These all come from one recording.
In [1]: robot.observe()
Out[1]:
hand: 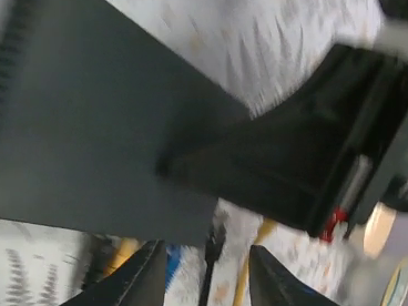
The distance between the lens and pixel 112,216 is 215 millimeters.
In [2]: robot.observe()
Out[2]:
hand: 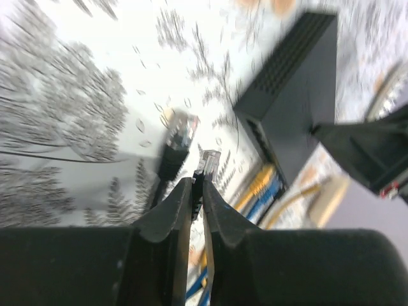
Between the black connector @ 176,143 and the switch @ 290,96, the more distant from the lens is the switch.
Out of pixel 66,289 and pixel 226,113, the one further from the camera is pixel 226,113.
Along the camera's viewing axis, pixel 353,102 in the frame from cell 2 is 431 millimeters out.
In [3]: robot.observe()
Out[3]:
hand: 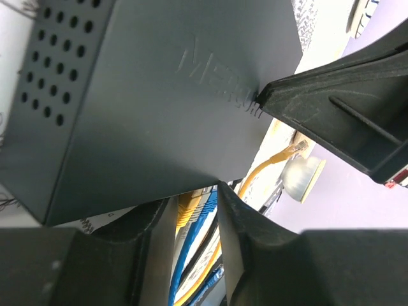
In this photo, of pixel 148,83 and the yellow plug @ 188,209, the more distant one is the yellow plug @ 188,209.
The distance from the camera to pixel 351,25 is 438 millimeters.
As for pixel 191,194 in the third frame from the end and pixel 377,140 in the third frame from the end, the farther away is pixel 191,194 in the third frame from the end.
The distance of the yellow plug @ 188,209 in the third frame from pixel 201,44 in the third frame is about 93 millimeters.
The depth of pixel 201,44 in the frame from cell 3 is 75 millimeters.
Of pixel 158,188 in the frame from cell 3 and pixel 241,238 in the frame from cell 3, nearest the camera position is pixel 241,238 in the frame from cell 3.
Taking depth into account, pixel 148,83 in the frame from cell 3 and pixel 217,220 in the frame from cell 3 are 233 millimeters apart.
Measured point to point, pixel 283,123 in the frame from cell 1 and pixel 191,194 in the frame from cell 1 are 73 millimeters apart.
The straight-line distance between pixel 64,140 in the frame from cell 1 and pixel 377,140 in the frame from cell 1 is 149 millimeters.
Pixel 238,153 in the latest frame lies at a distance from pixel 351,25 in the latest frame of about 441 millimeters.
